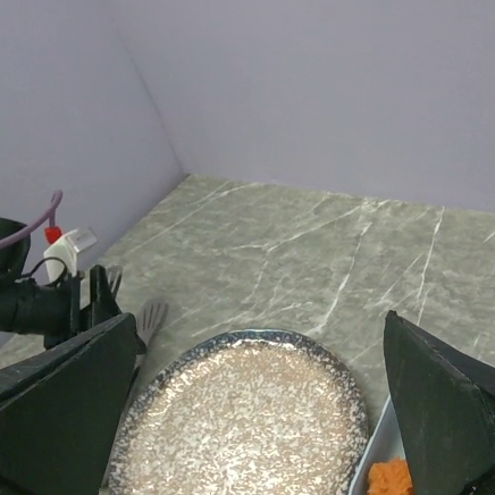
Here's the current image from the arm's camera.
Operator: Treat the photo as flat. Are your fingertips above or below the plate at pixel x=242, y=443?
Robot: In the photo, the fingertips are above the plate at pixel x=242, y=443.
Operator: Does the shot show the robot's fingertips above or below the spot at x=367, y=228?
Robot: In the shot, the robot's fingertips are below the spot at x=367, y=228.
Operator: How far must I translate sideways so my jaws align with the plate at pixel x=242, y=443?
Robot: About 0.027 meters left, I think.
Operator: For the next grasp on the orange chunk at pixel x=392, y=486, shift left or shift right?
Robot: Right, I think.
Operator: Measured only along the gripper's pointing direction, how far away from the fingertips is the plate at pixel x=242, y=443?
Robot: The plate at pixel x=242, y=443: 0.076 meters.
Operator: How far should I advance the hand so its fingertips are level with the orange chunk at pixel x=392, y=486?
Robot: Close to 0.016 meters.
